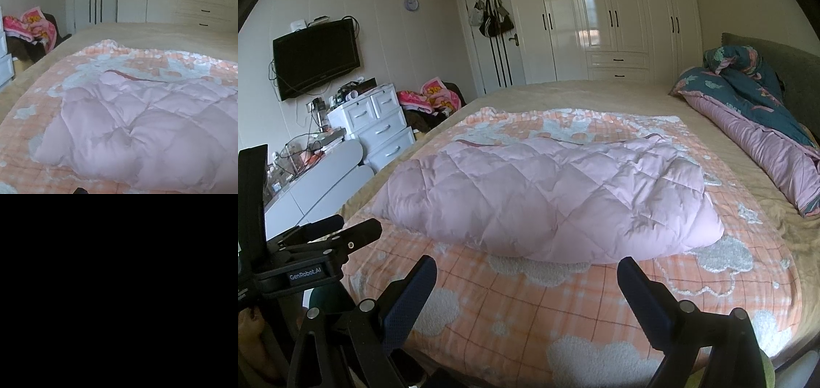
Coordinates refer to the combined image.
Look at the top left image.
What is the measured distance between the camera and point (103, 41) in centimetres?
89.4

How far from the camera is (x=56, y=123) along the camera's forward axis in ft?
0.875

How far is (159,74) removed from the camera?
2.290ft

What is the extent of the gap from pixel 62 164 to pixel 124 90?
20.0 centimetres

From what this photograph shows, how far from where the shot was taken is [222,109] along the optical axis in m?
0.300

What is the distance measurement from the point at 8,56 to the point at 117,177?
163.2cm

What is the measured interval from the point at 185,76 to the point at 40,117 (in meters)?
0.497

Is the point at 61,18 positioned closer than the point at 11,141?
No

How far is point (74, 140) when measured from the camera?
9.79 inches

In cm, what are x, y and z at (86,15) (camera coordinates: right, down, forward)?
(-63.4, -143.9, 334.1)

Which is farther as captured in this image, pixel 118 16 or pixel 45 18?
pixel 118 16

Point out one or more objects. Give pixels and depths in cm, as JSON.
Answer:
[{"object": "pale pink quilted puffer garment", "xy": [187, 132], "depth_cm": 25.1}]

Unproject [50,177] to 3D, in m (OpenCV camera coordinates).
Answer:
(-0.127, 0.132, 0.321)

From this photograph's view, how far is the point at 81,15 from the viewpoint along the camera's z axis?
11.022 feet

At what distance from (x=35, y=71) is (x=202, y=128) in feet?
2.405

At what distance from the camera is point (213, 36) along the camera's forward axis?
1.411 metres

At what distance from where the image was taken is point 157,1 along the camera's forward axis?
100.45 inches

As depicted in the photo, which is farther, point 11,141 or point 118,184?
point 11,141
